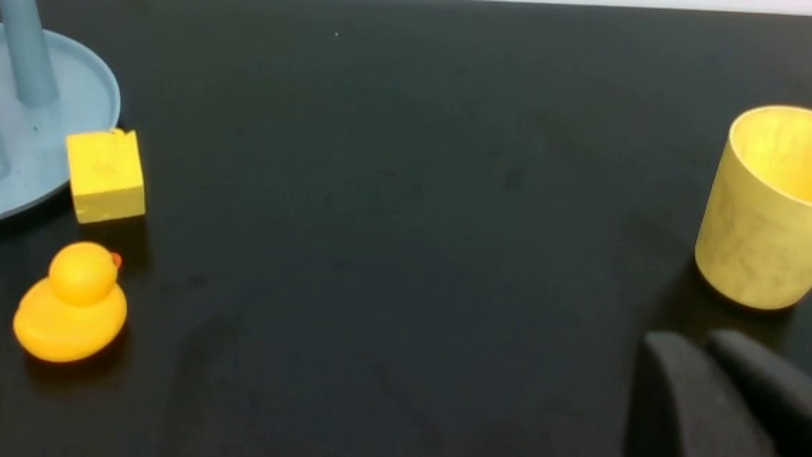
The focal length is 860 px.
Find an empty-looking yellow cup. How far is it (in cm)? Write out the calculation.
Position in the image: (762, 207)
Endpoints: (753, 109), (753, 307)
Span in pixels = 307 - 109 = 198 px
True span ≈ 8.5 cm
Distance from the camera = focal length * true span / span in pixels = 860 * 8.5 / 198 = 36.9 cm
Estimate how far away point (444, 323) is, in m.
0.351
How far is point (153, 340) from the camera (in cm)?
33.2
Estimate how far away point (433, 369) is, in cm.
33.4
